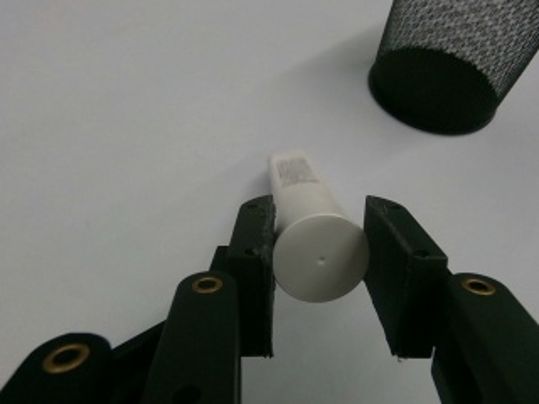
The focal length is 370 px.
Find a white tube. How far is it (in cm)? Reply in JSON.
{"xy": [314, 239], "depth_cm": 9.5}
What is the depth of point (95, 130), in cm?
20.1
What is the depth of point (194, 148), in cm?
19.8
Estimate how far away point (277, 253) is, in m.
0.094
